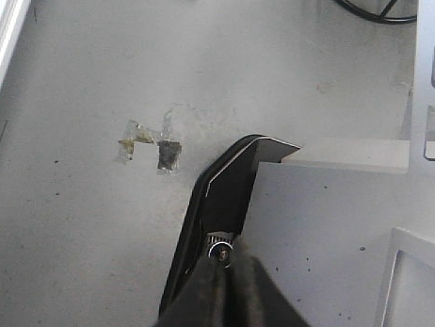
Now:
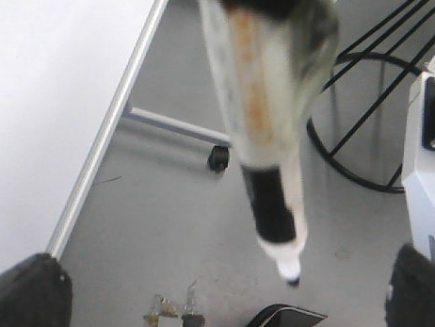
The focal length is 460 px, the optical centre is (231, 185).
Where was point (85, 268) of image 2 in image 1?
[53, 88]
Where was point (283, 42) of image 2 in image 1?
out of view
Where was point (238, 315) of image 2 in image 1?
[215, 143]
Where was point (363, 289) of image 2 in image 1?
[341, 124]
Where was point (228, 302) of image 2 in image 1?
[205, 130]
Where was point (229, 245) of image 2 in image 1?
[207, 72]
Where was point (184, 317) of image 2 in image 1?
[160, 143]
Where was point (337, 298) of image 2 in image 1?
[314, 131]
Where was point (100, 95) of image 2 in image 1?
out of view
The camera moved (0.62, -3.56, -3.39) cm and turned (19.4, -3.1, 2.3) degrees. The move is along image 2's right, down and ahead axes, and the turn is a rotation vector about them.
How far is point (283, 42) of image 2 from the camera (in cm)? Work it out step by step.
In image 1: out of view, so can't triangulate
Depth by eye ≈ 8.3 cm
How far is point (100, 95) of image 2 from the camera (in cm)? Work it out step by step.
In image 1: out of view, so can't triangulate
Depth by eye ≈ 45.3 cm
